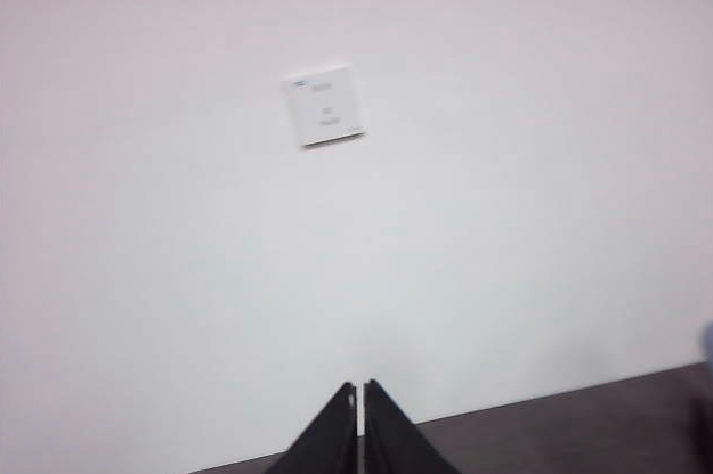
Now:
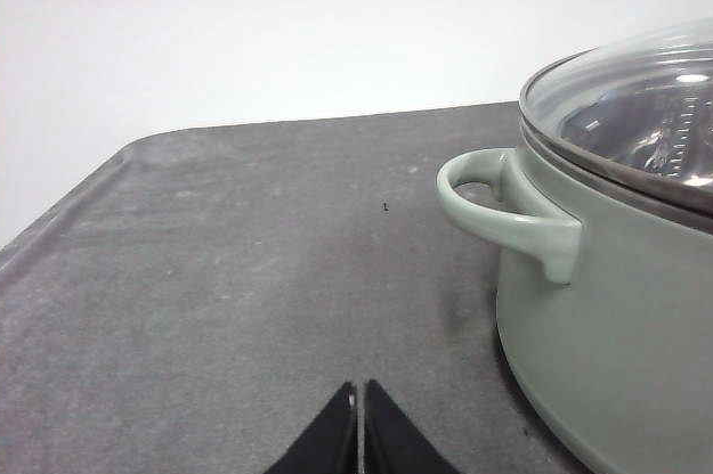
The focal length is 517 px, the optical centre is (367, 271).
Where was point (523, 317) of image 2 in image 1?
out of view
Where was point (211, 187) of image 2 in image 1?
out of view
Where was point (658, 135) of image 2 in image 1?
out of view
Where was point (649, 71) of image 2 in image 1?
out of view
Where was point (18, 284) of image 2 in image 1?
out of view
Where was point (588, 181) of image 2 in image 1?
out of view
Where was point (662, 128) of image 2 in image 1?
out of view
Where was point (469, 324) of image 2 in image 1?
out of view
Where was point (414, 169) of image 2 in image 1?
out of view
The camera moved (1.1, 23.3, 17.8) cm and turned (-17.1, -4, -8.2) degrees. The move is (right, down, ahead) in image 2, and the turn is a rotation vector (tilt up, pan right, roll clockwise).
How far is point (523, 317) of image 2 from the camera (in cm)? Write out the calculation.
In image 1: out of view, so can't triangulate
Depth by eye ~ 22.3 cm
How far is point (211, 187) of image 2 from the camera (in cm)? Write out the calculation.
In image 1: out of view, so can't triangulate
Depth by eye ~ 56.7 cm
